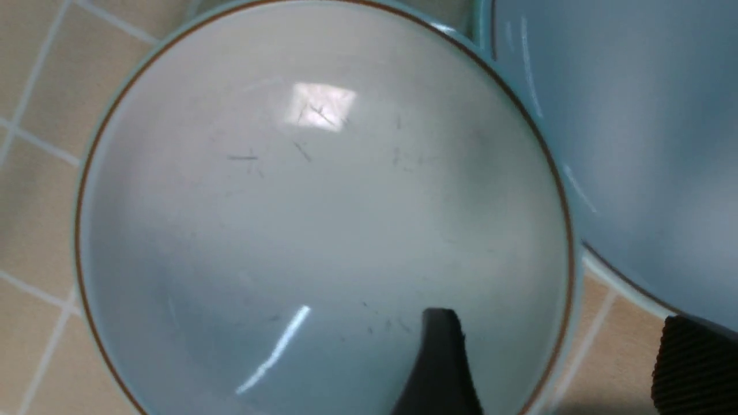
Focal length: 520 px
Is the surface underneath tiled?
Yes, it is
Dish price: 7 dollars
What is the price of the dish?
7 dollars
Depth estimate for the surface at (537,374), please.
156 mm
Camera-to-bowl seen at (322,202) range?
162 mm
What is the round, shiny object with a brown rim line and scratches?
A plate or shallow bowl
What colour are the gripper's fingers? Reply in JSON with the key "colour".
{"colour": "black"}
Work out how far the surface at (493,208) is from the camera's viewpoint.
155 mm
